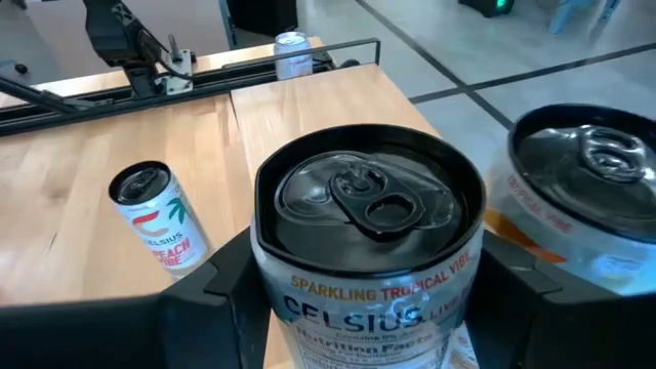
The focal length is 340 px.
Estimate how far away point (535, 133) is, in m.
0.128
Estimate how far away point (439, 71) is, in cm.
215.6
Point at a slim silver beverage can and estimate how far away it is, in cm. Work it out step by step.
Pixel: (147, 194)
Edges: (138, 234), (187, 200)
Size in pixels = sqrt((187 - 138)**2 + (234 - 200)**2) = 60 px
Actual size ~ 5.3 cm
Distance from the camera = focal length * actual size / size in pixels = 340 * 5.3 / 60 = 30.0 cm
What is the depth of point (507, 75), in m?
2.075
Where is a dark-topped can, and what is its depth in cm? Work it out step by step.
Pixel: (367, 230)
Edges: (252, 246), (481, 246)
Size in pixels = 481 - 252 = 229 px
Actual size ~ 5.1 cm
Distance from the camera = focal length * actual size / size in pixels = 340 * 5.1 / 229 = 7.6 cm
